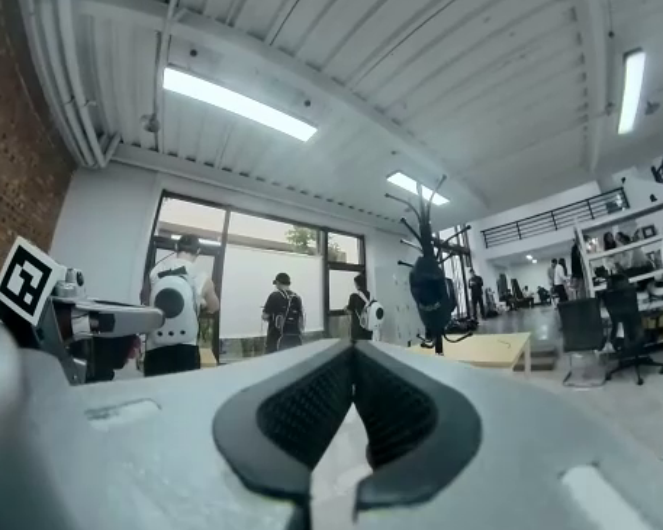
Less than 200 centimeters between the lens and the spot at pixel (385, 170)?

no

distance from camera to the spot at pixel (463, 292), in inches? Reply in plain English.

The spot at pixel (463, 292) is at a depth of 210.0 inches.

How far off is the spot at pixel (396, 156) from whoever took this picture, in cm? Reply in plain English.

In this image, the depth of the spot at pixel (396, 156) is roughly 231.4 centimeters.

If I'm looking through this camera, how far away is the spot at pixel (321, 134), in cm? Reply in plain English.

The spot at pixel (321, 134) sits 200.9 centimeters from the camera.

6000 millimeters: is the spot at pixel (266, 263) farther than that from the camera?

no

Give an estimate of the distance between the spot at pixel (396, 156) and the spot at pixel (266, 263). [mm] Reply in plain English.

From the spot at pixel (396, 156) to the spot at pixel (266, 263) it is 2373 millimeters.

